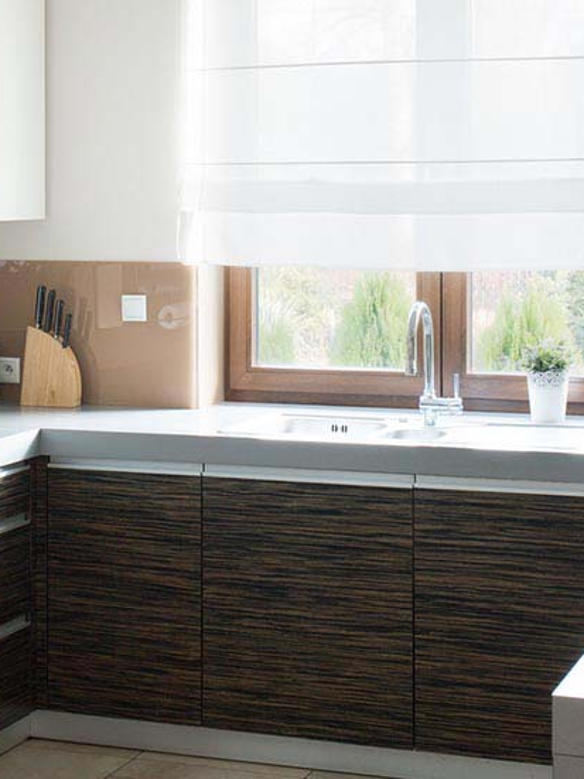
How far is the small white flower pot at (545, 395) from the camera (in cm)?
469.9
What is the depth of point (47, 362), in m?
5.105
